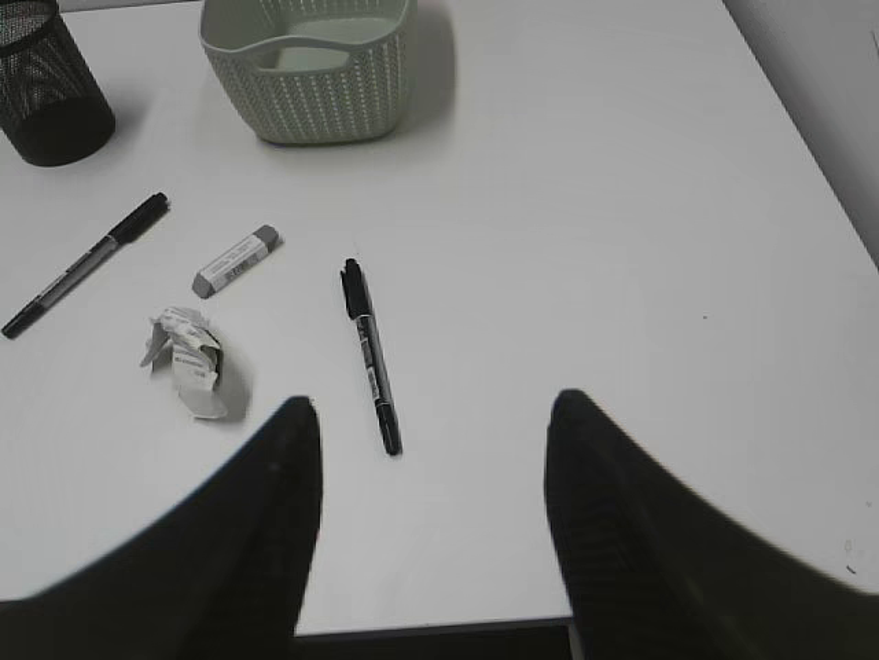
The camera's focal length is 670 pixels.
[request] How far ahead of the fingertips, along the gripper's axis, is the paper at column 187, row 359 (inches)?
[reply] 9.3
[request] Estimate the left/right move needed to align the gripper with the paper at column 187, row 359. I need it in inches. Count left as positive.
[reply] +5.3
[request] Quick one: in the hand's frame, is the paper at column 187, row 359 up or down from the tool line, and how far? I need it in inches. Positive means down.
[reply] +4.4
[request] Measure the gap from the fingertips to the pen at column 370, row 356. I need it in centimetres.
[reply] 27.4
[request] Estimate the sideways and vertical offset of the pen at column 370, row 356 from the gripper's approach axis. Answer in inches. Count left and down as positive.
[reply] (+1.4, +4.6)
